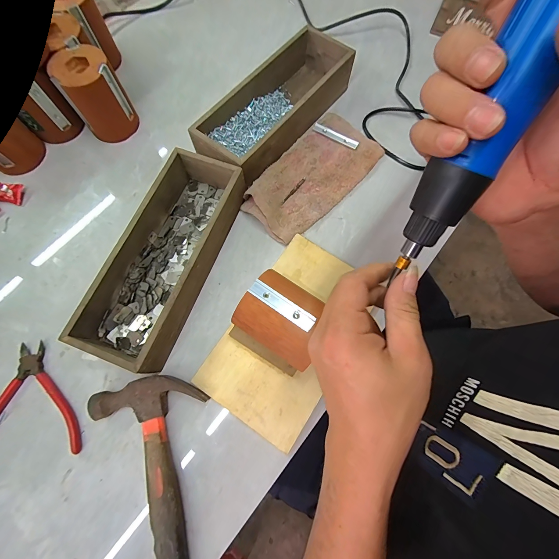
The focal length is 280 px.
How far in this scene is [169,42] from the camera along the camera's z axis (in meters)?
0.539

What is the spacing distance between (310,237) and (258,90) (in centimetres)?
27.7

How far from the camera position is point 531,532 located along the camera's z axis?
5.59 inches

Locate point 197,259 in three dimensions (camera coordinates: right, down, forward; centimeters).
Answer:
(-10.1, -2.5, 34.3)

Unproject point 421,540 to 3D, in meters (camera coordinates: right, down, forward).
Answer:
(0.089, 0.163, 0.173)

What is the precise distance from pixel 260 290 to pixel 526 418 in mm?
230

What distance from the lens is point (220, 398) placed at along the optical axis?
339 millimetres

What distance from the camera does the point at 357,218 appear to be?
1.385ft

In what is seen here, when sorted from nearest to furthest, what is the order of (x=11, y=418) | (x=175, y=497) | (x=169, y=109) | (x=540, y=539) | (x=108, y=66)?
(x=540, y=539) < (x=175, y=497) < (x=11, y=418) < (x=108, y=66) < (x=169, y=109)

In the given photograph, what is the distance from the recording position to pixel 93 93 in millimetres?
390

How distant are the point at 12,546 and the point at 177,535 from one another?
17.7 cm

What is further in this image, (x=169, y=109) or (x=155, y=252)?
(x=169, y=109)

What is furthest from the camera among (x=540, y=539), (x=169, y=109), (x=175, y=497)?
(x=169, y=109)

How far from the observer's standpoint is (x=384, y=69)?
1.735ft

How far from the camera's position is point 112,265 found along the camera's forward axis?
13.64 inches

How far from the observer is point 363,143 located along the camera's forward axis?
0.460 meters

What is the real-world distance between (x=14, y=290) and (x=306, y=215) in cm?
42.5

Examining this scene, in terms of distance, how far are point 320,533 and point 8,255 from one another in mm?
515

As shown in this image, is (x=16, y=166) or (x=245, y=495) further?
(x=16, y=166)

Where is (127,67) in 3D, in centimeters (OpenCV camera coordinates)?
(-27.7, -38.6, 50.8)

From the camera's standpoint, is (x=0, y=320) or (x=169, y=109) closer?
(x=0, y=320)

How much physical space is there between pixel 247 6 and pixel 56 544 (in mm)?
923

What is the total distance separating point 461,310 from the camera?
114.9cm
